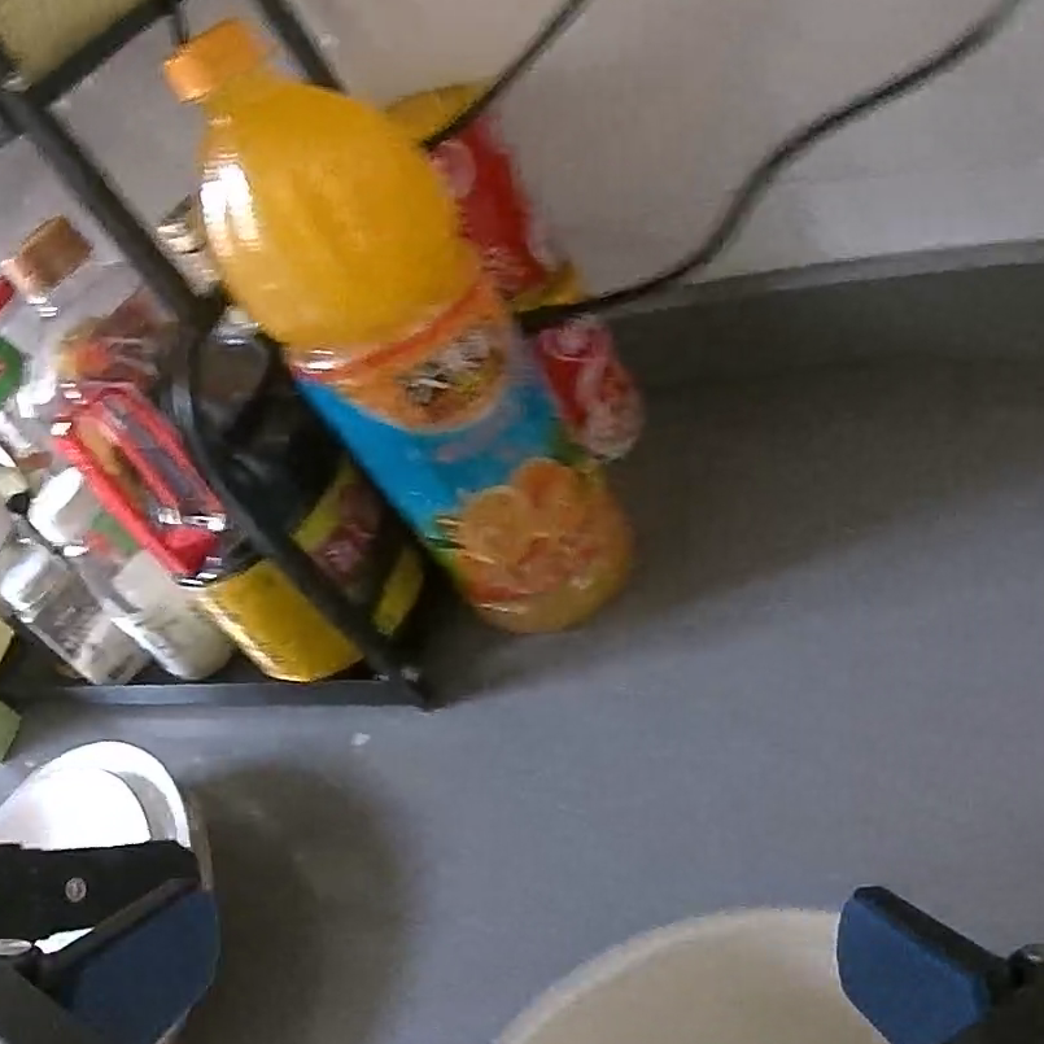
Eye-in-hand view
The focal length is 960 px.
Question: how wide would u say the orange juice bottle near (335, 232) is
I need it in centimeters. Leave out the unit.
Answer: 8

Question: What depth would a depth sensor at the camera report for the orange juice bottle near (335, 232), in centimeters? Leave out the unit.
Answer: 29

